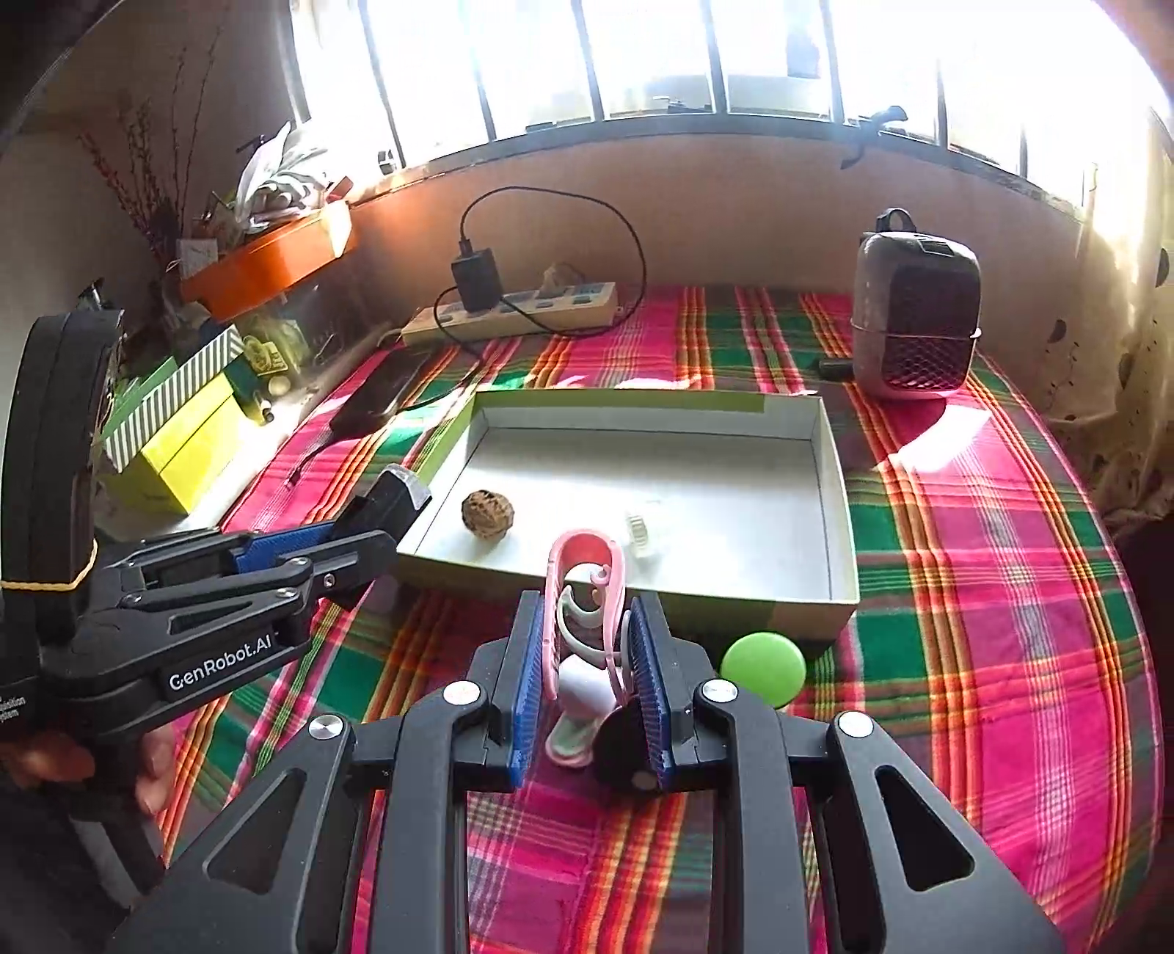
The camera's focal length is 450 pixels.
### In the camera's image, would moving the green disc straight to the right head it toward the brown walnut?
no

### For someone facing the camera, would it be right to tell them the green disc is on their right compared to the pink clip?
no

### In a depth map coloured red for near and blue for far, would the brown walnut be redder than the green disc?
no

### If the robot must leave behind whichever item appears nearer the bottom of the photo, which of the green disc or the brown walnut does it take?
the brown walnut

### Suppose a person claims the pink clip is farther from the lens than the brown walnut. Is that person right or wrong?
wrong

